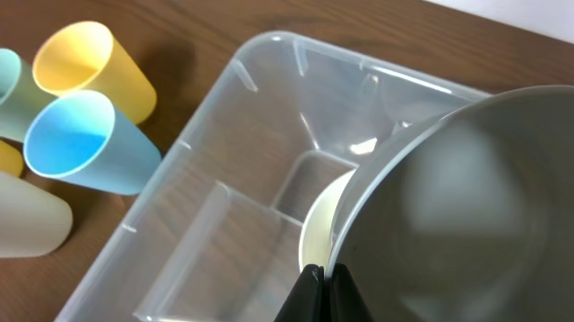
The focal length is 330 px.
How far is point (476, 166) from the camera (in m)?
0.126
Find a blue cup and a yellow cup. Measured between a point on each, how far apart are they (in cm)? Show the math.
Blue cup: at (79, 135), depth ~ 28.8 cm
Yellow cup: at (82, 61), depth ~ 31.3 cm
Difference in the image plane ~ 7.6 cm
Depth difference = 31.3 - 28.8 = 2.5 cm
Straight-line distance = sqrt(difference in the image plane**2 + depth difference**2) = sqrt(7.6**2 + 2.5**2) = 8.0 cm
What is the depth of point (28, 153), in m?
0.252
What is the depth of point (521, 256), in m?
0.138
